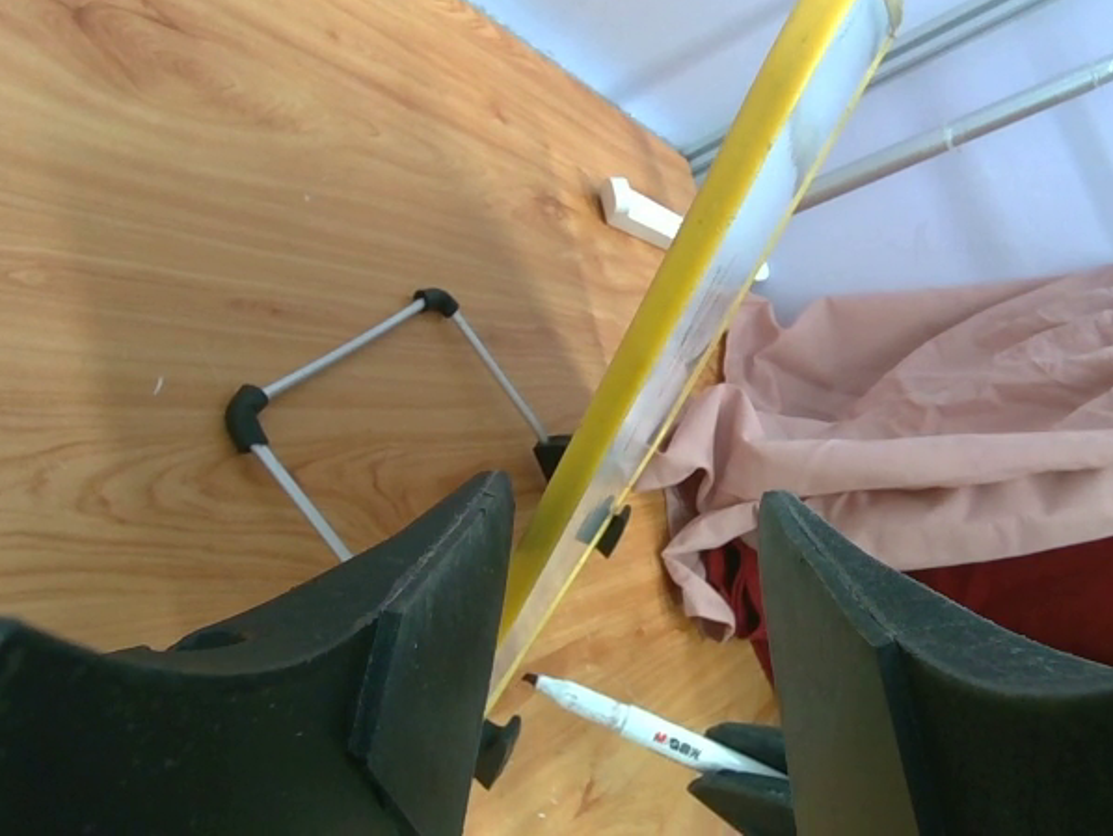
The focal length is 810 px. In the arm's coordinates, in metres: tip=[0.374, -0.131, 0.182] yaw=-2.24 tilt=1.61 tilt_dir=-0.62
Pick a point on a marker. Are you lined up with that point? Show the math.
Marker: pixel (641, 725)
Going straight down, the gripper lands at: (124, 698)
Gap right in the image ≈ 0.101 m
Gap up in the image ≈ 0.005 m (measured parallel to the ground, though from here the point appears below the landing spot)
Image right, in the arm's axes = (cos(yaw), sin(yaw)) = (cos(-2.24), sin(-2.24)) = (-0.620, -0.784)
Image up, in the arm's axes = (-sin(yaw), cos(yaw)) = (0.784, -0.620)
Move = gap right × image right + gap up × image up = 0.101 × (-0.620, -0.784) + 0.005 × (0.784, -0.620) = (-0.059, -0.082) m
Target = tip + move = (0.374, -0.131) + (-0.059, -0.082) = (0.315, -0.213) m
Length of the move = √((-0.059)² + (-0.082)²) = 0.101 m
Lined up (within 0.02 m)? 0.101 ≥ 0.02, so no
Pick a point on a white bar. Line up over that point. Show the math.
White bar: pixel (263, 449)
Going straight down, the gripper lands at: (124, 698)
Gap right in the image ≈ 0.006 m
Gap up in the image ≈ 0.091 m
Image right, in the arm's axes = (cos(yaw), sin(yaw)) = (cos(-2.24), sin(-2.24)) = (-0.620, -0.784)
Image up, in the arm's axes = (-sin(yaw), cos(yaw)) = (0.784, -0.620)
Move = gap right × image right + gap up × image up = 0.006 × (-0.620, -0.784) + 0.091 × (0.784, -0.620) = (0.068, -0.061) m
Target = tip + move = (0.374, -0.131) + (0.068, -0.061) = (0.442, -0.192) m
Length of the move = √(0.068² + (-0.061)²) = 0.091 m
Lined up already (within 0.02 m)? 0.091 ≥ 0.02, so no
